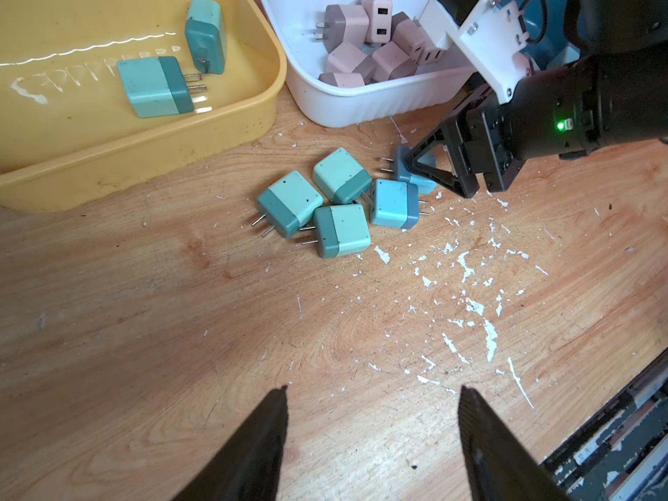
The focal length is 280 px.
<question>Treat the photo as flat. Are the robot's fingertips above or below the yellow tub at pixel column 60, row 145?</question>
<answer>Below.</answer>
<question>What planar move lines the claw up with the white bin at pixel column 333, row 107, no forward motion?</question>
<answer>0.035 m to the left, 0.075 m up.</answer>
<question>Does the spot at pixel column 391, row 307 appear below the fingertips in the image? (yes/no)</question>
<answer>No.</answer>
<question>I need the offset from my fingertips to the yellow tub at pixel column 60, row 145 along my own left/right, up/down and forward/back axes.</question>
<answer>0.253 m to the left, 0.051 m up, 0.176 m forward.</answer>
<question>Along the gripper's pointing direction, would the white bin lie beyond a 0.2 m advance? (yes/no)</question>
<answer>Yes.</answer>
